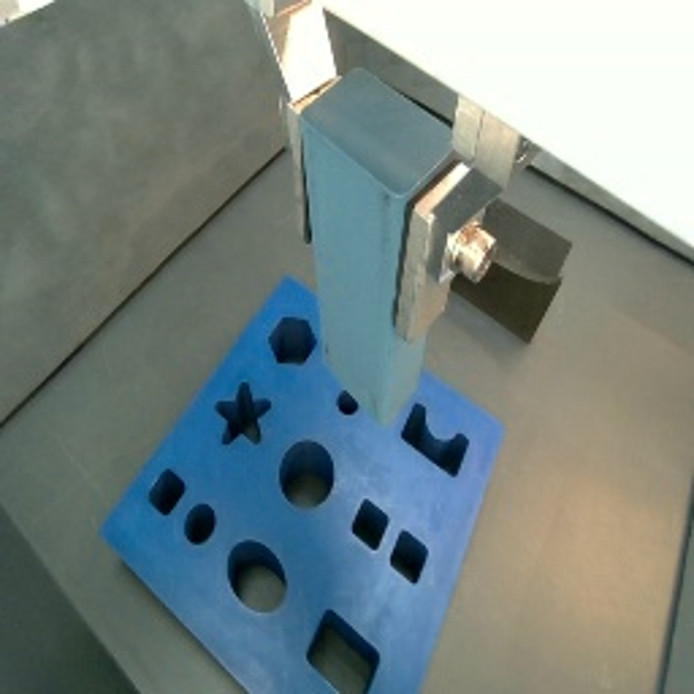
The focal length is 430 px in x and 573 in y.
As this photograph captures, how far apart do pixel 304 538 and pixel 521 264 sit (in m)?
0.362

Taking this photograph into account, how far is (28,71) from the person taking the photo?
393mm

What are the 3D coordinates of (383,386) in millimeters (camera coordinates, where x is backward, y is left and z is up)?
(-172, -18, -11)

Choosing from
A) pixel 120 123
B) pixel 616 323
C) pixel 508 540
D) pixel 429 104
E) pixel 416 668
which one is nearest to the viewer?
pixel 416 668

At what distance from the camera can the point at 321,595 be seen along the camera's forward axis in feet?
0.955

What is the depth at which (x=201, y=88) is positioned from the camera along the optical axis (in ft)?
1.649

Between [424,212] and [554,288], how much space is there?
359 mm

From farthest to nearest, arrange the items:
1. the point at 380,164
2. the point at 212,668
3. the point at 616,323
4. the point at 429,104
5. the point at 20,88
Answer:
the point at 429,104 > the point at 616,323 > the point at 20,88 > the point at 212,668 > the point at 380,164

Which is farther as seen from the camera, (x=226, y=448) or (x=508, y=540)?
(x=508, y=540)

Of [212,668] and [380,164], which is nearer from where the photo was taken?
[380,164]

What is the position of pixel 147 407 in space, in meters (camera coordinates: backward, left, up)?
(-0.402, 0.181, -0.041)

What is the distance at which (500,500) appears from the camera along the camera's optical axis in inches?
15.03

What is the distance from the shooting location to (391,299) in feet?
0.449

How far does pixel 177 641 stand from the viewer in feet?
1.038

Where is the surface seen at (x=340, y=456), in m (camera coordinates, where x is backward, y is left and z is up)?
(-0.337, -0.001, -0.064)

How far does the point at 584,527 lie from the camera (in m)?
0.374

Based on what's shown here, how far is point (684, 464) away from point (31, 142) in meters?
0.665

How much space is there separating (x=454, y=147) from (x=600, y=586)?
14.21 inches

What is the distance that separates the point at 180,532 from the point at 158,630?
67 mm

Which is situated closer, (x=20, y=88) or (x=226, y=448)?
(x=226, y=448)

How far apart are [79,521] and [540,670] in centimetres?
38.0

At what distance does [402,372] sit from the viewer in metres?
0.175

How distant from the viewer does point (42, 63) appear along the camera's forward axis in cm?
40.0
